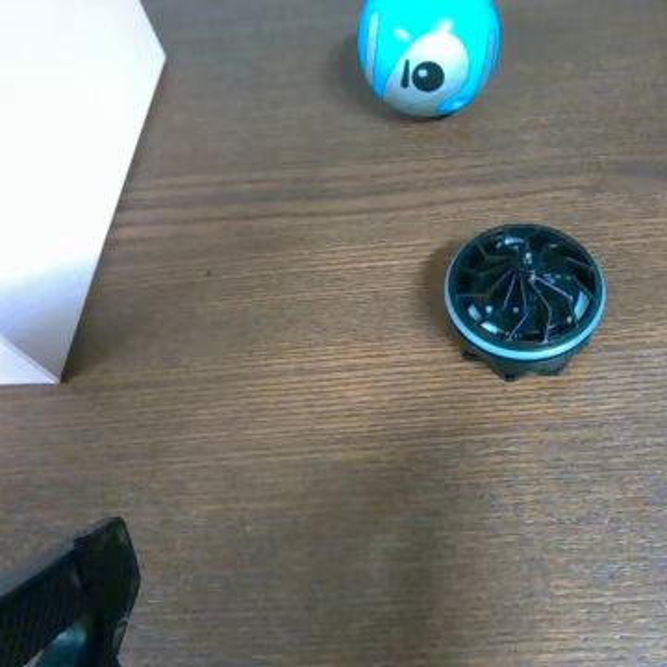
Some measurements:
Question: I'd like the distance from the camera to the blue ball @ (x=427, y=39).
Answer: Maybe 23.1 centimeters.

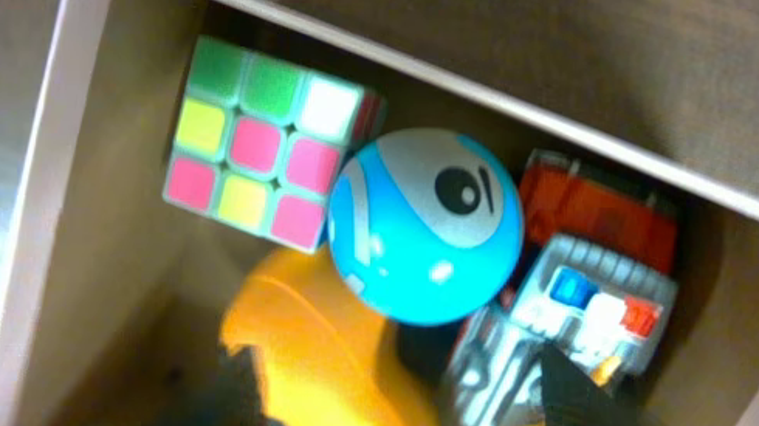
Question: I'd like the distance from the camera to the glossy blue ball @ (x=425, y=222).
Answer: Maybe 13.5 centimeters.

